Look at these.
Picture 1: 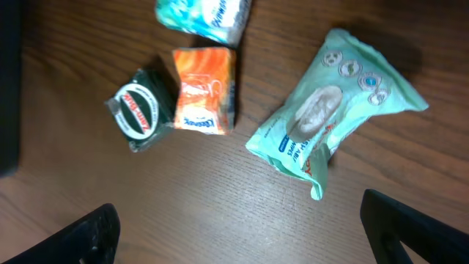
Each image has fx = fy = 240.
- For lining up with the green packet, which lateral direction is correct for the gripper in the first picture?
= left
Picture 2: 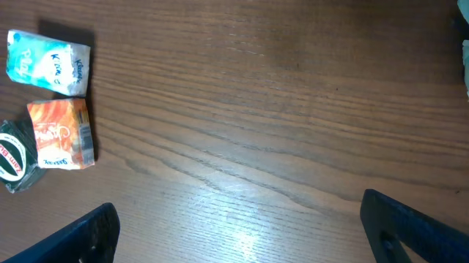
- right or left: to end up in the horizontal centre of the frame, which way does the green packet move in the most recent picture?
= right
